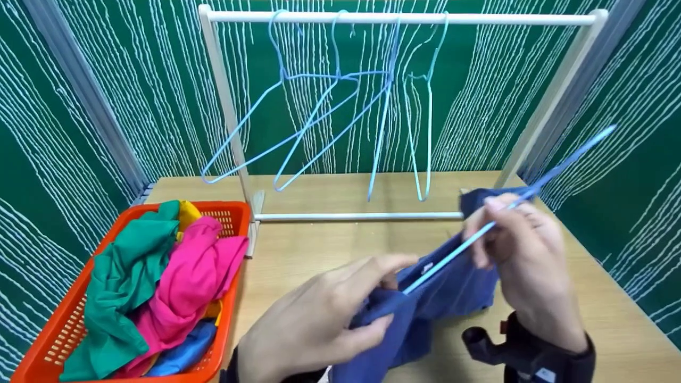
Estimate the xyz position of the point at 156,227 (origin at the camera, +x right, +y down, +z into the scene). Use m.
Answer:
(-0.256, 0.051, 0.420)

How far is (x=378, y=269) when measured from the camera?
0.763 feet

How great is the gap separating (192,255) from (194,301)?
7.0 centimetres

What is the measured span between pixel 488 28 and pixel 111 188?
102.1 centimetres

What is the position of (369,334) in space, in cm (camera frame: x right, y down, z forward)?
(3.7, 12.3, 24.6)

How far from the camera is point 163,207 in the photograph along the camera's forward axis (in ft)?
1.869

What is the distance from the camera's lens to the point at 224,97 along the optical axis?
48.7 centimetres

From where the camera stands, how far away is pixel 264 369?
228 mm

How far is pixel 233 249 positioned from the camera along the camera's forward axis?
0.502 m

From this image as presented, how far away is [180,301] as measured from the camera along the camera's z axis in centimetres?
42.3

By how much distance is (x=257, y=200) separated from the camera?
76.5cm

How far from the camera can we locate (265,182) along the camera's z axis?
2.664 ft

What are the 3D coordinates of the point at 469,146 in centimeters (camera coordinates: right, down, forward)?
(42.8, -14.3, 84.2)

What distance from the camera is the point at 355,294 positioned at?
0.221 metres
